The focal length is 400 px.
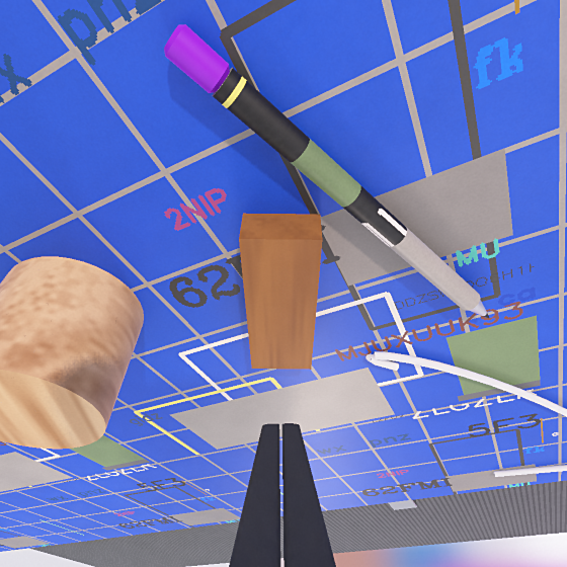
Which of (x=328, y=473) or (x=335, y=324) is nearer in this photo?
(x=335, y=324)

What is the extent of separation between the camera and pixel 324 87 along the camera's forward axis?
9.3 centimetres

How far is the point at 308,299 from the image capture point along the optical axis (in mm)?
125

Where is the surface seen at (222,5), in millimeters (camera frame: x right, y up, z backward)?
(-13, 57, -82)

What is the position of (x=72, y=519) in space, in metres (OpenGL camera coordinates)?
(-0.181, -0.203, -0.341)

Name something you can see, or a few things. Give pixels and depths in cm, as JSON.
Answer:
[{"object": "cylinder", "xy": [63, 350], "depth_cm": 11.1}, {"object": "block", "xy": [280, 287], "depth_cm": 12.2}, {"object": "pen", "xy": [312, 161], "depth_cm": 9.8}]

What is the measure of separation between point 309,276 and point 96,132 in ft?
0.23

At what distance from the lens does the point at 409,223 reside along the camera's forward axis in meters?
0.12

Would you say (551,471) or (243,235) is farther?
(551,471)

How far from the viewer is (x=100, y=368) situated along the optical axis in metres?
0.12

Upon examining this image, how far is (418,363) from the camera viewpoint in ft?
0.54

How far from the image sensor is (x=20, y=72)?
3.61 inches

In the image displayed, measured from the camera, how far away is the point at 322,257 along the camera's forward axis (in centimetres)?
12.9

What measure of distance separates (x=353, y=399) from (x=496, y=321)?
7.5 cm

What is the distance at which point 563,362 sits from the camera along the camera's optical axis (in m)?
0.17

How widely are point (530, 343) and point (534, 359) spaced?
0.042ft

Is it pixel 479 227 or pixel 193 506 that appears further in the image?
pixel 193 506

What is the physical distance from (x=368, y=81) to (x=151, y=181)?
0.205ft
